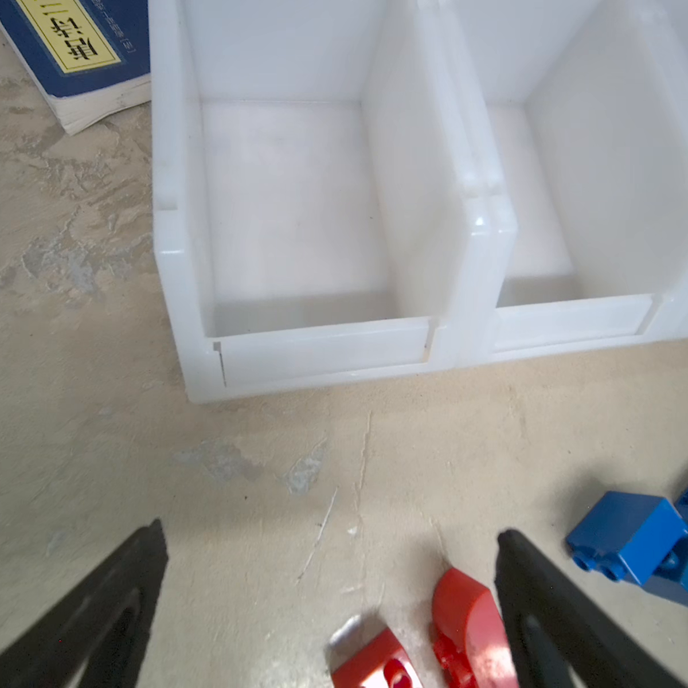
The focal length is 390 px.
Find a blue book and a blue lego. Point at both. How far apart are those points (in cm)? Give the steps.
Blue book: at (80, 41), depth ≈ 20.8 cm
Blue lego: at (631, 528), depth ≈ 17.9 cm
Offset across the image ≈ 36.0 cm
Depth offset = 20.8 - 17.9 = 2.9 cm
Straight-line distance = sqrt(offset across the image^2 + depth offset^2) = sqrt(36.0^2 + 2.9^2) = 36.1 cm
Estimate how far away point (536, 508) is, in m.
0.200
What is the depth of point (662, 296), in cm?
19.0
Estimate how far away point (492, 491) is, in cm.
19.8
